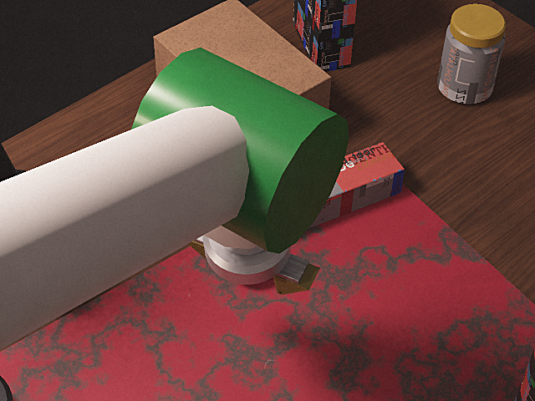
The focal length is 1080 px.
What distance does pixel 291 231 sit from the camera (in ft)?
2.397

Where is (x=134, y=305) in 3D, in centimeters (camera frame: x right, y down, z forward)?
(-12.1, 9.5, 98.7)

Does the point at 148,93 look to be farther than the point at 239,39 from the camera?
No

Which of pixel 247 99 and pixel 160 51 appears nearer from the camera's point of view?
pixel 247 99

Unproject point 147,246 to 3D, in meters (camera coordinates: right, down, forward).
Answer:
(-0.067, 0.025, 0.605)

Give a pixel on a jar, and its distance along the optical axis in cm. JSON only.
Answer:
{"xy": [471, 53], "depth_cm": 110.7}

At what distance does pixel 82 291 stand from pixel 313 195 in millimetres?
217

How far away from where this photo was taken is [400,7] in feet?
4.173

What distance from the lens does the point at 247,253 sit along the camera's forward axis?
820mm

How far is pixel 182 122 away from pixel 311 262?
384 millimetres

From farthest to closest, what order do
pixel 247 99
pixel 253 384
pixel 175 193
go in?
pixel 253 384, pixel 247 99, pixel 175 193

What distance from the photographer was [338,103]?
3.825ft

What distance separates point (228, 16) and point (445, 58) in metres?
0.232

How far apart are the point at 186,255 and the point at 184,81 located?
345mm

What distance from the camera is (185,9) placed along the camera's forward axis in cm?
252.5

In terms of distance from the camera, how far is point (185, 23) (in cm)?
111.7

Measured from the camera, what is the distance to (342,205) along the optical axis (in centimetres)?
104.7

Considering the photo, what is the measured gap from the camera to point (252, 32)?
43.72 inches
